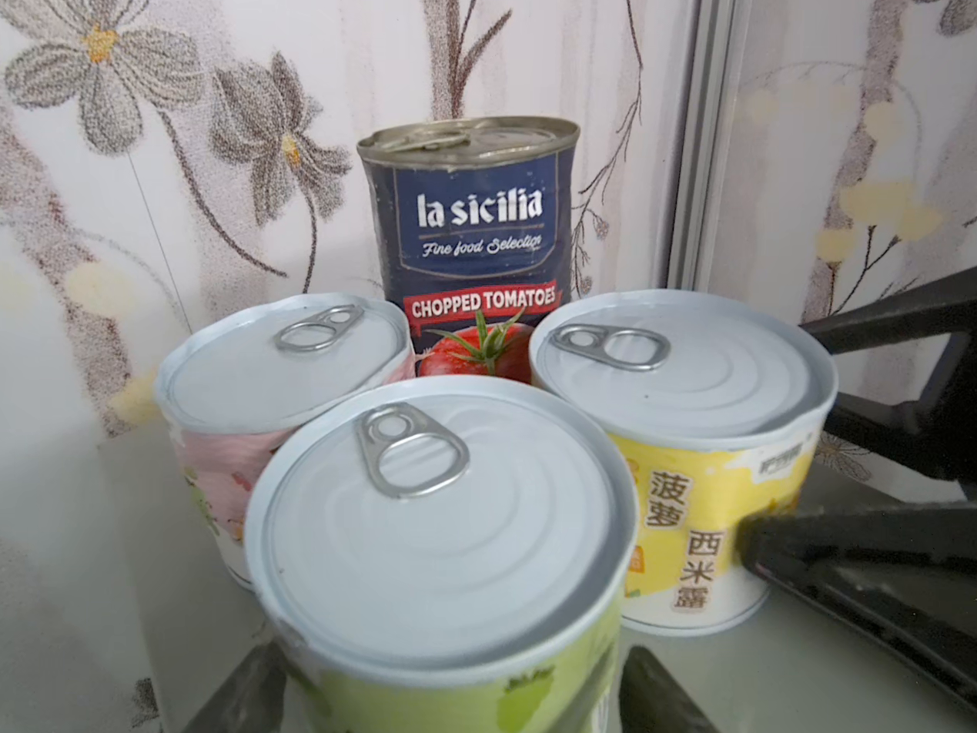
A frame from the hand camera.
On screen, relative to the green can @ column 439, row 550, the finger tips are lower.
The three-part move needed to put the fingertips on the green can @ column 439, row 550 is 0 cm to the left, 2 cm up and 1 cm forward.
